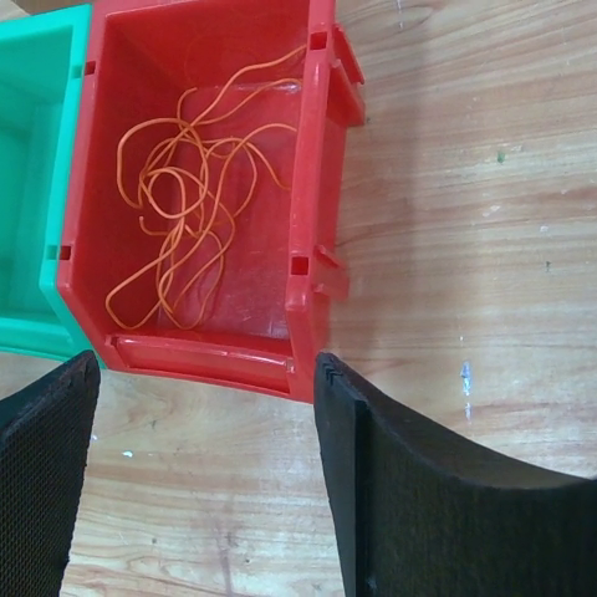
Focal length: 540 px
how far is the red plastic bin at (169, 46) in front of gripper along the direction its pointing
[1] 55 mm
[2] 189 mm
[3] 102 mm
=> [2]
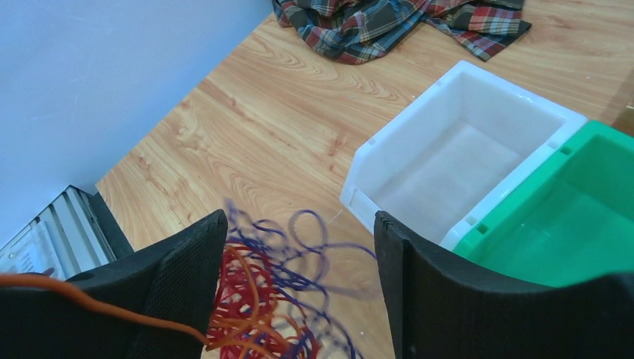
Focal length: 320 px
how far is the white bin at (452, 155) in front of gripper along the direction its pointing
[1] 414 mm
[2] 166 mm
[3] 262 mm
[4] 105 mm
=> [2]
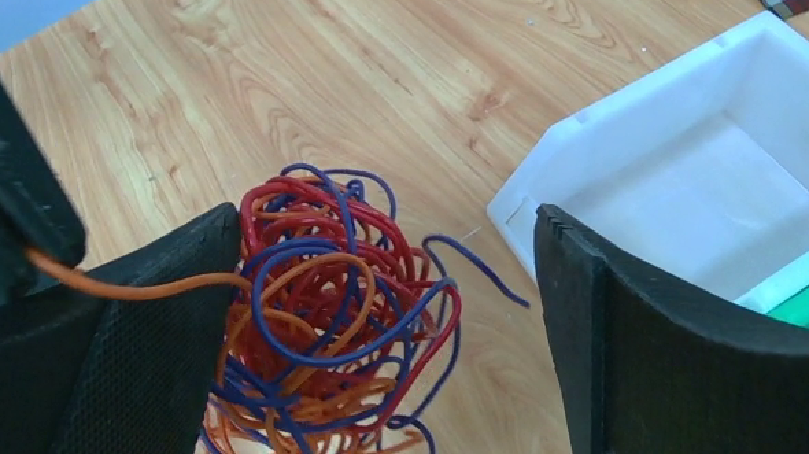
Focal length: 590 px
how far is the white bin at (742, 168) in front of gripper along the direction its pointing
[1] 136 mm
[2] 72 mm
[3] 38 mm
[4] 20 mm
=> [1]
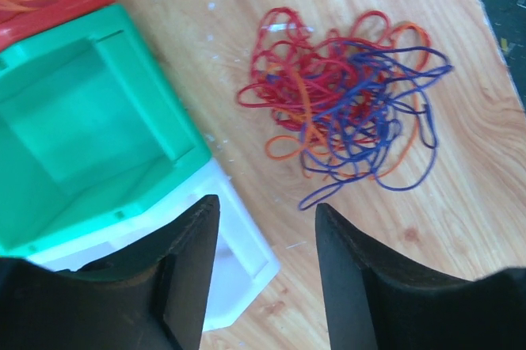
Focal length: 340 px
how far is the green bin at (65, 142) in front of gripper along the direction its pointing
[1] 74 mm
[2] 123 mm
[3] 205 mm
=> [2]
